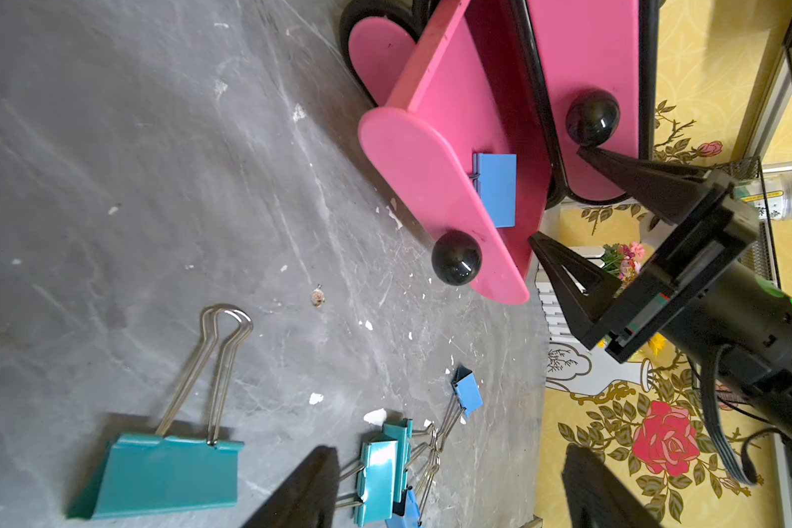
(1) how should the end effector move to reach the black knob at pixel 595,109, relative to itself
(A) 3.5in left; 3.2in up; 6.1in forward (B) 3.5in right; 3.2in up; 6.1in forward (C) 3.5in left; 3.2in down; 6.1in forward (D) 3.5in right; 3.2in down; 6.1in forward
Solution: (B)
